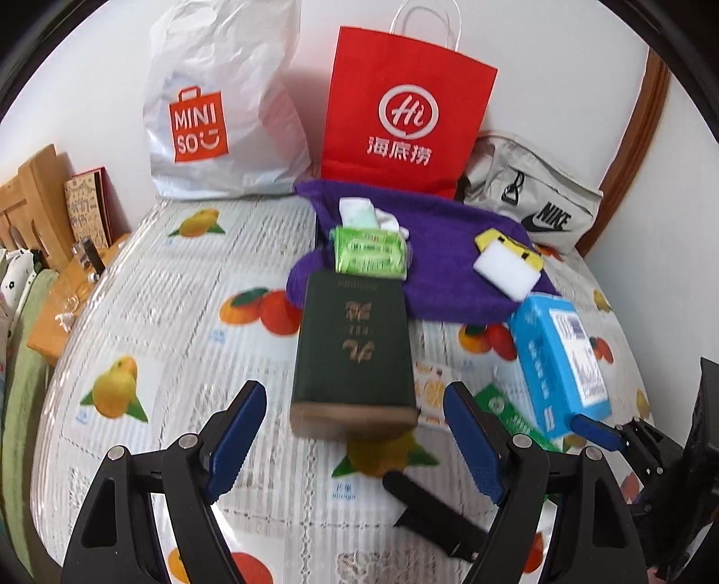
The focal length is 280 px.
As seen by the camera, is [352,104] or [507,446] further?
[352,104]

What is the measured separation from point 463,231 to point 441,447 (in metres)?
0.33

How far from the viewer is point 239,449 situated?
79mm

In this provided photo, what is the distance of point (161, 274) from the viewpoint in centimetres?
26.1

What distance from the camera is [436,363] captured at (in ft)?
0.83

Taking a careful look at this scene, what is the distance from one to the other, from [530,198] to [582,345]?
292 millimetres

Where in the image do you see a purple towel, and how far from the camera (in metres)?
(449, 270), 0.339 metres

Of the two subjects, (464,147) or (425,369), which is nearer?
(425,369)

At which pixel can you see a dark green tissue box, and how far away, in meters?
(354, 345), 0.182 meters

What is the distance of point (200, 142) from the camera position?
257 millimetres

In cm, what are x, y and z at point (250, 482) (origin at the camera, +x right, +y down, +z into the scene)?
(-7.7, 12.5, 16.4)

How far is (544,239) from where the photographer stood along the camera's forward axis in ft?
1.45

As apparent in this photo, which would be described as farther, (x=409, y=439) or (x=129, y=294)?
(x=129, y=294)

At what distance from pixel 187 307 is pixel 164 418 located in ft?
0.38

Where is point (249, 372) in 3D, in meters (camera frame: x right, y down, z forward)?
(-0.089, 0.051, 0.219)

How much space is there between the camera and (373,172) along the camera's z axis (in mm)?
392

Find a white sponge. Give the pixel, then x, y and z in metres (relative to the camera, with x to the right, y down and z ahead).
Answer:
(505, 267), at (0.188, -0.055, 0.304)

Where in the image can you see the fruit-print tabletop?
[170, 324]

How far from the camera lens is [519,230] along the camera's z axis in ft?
1.31

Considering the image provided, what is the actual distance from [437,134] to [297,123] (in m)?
0.20

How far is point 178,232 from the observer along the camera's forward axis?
30.5cm

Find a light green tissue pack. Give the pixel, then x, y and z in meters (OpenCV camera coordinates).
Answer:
(371, 249), at (0.016, -0.062, 0.268)
